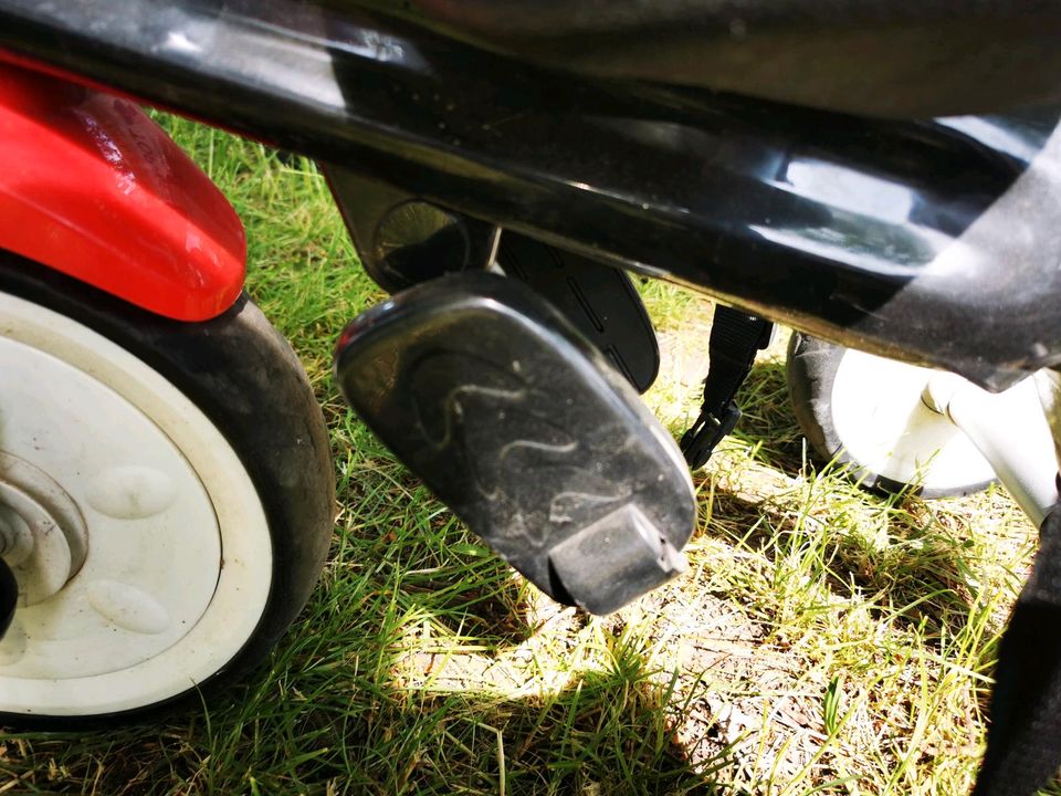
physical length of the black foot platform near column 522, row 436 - 6.1 in
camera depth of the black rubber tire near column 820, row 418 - 31.2 in
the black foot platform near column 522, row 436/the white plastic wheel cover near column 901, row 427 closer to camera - the black foot platform
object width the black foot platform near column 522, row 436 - 3.3 in
